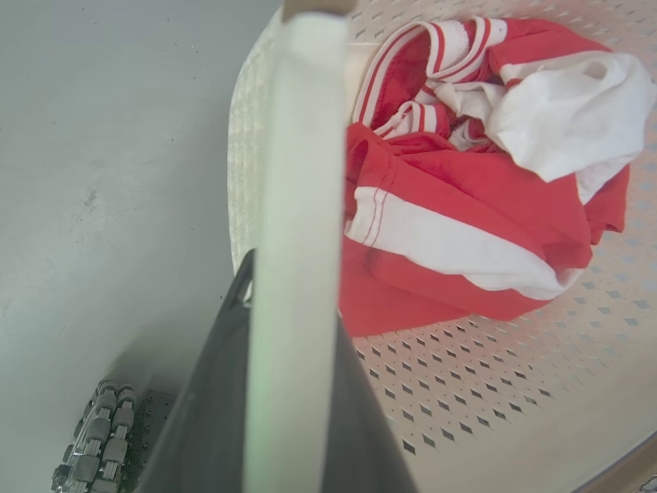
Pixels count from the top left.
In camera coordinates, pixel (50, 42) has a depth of 30.5 centimeters.
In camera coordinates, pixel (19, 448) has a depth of 38.1 centimeters.
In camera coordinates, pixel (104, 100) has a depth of 33.5 centimeters.
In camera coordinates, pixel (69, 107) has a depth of 32.4 centimeters.
